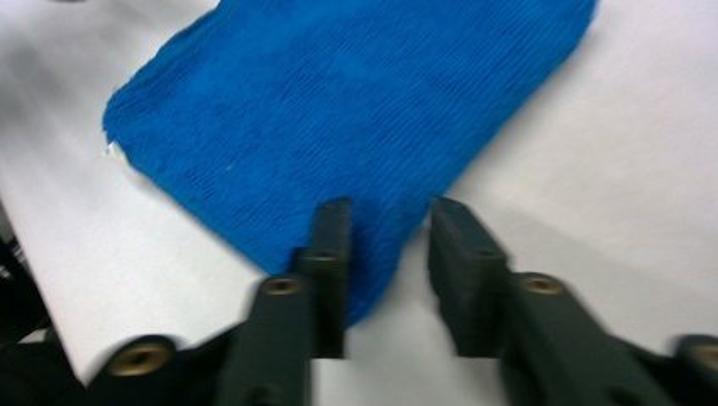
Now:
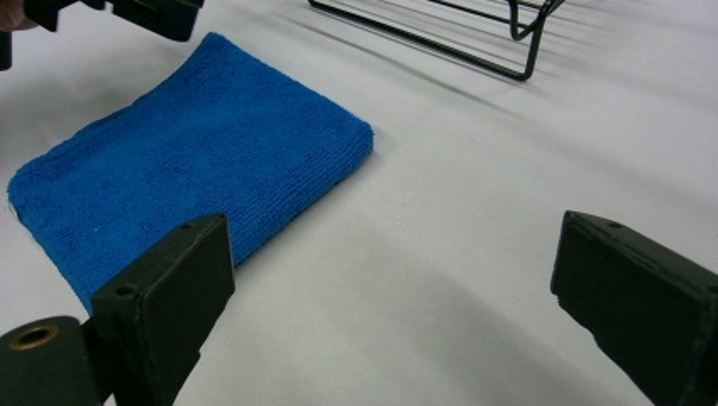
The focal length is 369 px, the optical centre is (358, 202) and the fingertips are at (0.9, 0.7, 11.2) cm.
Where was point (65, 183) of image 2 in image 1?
[166, 114]
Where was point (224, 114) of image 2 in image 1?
[354, 1]
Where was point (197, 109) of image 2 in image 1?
[310, 0]
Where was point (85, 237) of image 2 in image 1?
[219, 178]
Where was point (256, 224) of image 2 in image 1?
[471, 137]
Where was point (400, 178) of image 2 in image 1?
[642, 59]
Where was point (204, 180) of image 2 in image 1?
[367, 84]
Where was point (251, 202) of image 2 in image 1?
[457, 106]
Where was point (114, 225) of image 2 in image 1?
[252, 160]
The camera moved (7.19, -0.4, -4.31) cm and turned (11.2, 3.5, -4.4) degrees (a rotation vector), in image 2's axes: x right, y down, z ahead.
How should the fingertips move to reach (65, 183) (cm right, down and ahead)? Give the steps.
Same point in image 1: (166, 114)
Lens distortion: small
Without the rotation = (166, 114) rotated by (-11.2, -3.5, 4.4) degrees = (148, 171)
Parallax in x = 148 - 65 = 83 px
Pixels from centre = 148 - 358 = -210 px
Depth = (focal length * move right - pixels from centre * move ahead) / parallax = (369 * 7.19 - (-210) * (-4.31)) / 83 = (2653.11 - 905.1) / 83 = 1748.01 / 83 = 21.1 cm
Right of the camera ~ -17.0 cm
Down from the camera ~ -1.1 cm
Offset = (right, down, depth) - fingertips = (-17.0, -1.1, 21.1) - (0.9, 0.7, 11.2) = (-17.9, -1.8, 9.9) cm
Would closing now pinch that exact spot? no
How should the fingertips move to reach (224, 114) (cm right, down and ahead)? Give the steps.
Same point in image 1: (354, 1)
Lens distortion: small
Without the rotation = (354, 1) rotated by (-11.2, -3.5, 4.4) degrees = (344, 86)
Parallax in x = 344 - 224 = 120 px
Pixels from centre = 344 - 358 = -14 px
Depth = (focal length * move right - pixels from centre * move ahead) / parallax = (369 * 7.19 - (-14) * (-4.31)) / 120 = (2653.11 - 60.34) / 120 = 2592.77 / 120 = 21.6 cm
Right of the camera = (x - centre x) * depth / focal length = (224 - 358) * 21.6 / 369 = -7.8 cm
Down from the camera = (y - centre y) * depth / focal length = (114 - 202) * 21.6 / 369 = -5.2 cm
Offset = (right, down, depth) - fingertips = (-7.8, -5.2, 21.6) - (0.9, 0.7, 11.2) = (-8.7, -5.9, 10.4) cm
Would closing now pinch that exact spot? no
